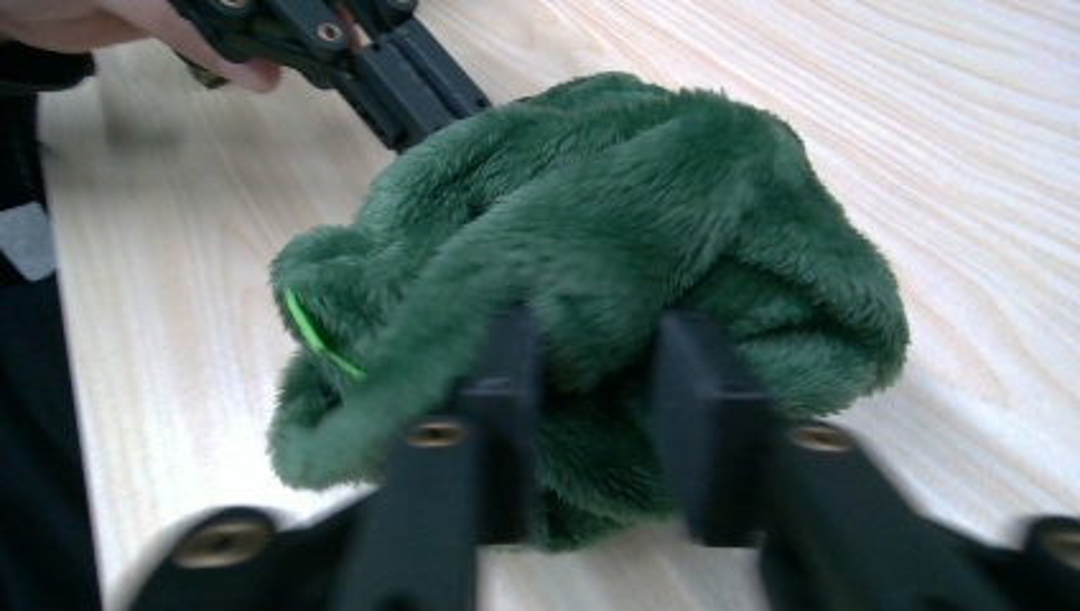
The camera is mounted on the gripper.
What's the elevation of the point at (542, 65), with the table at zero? 0.000 metres
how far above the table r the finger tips 0.061 metres
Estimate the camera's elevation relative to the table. 0.159 metres
